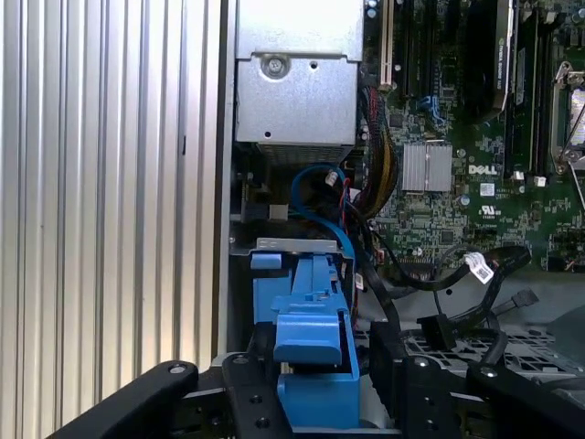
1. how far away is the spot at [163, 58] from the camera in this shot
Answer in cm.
35.2 centimeters
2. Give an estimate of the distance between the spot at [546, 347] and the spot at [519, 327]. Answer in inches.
1.7 inches
